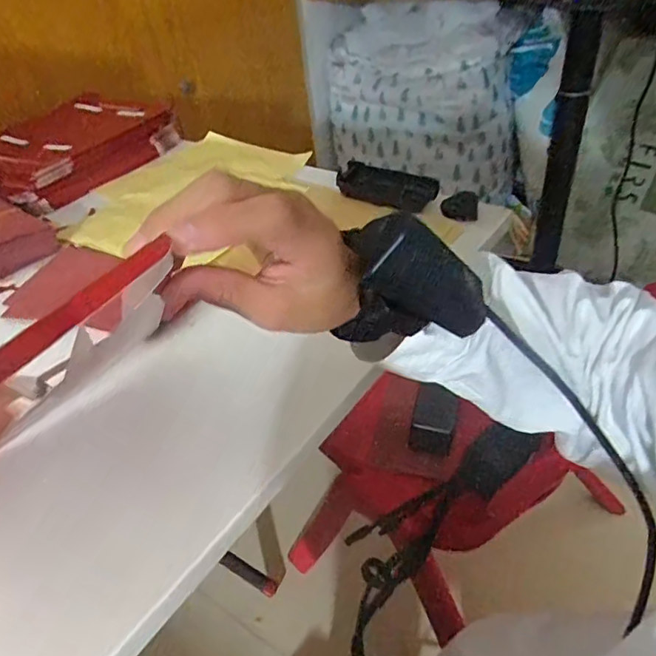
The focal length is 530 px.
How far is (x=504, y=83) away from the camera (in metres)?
1.23

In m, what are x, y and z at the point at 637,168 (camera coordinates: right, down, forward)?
(0.617, -0.317, 1.049)

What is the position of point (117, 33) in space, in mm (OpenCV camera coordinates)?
(-380, -533, 949)

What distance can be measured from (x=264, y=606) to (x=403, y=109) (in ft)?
3.76

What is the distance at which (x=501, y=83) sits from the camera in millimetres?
1228

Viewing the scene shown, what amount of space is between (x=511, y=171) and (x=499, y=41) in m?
0.30

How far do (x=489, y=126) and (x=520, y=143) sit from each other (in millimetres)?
147

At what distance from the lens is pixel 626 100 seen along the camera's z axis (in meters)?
1.03

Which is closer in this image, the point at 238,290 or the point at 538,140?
the point at 238,290

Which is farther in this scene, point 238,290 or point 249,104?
point 249,104

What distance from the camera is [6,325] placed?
0.48 meters

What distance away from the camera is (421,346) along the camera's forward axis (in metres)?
0.28

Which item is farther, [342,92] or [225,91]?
[342,92]

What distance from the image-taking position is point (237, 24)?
1.12 meters

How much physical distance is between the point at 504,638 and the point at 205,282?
0.39 metres

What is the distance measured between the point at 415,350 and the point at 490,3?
106.7 centimetres

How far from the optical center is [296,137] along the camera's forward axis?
4.492ft

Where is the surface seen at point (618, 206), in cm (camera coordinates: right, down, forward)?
(60.3, -25.2, 109.2)

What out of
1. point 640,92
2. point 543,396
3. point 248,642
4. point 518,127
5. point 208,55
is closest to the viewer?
point 543,396

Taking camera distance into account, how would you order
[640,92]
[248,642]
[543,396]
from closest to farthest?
[543,396]
[248,642]
[640,92]

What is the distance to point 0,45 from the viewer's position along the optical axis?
2.642 feet

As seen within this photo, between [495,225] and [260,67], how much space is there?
2.940ft

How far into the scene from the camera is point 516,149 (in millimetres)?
1411
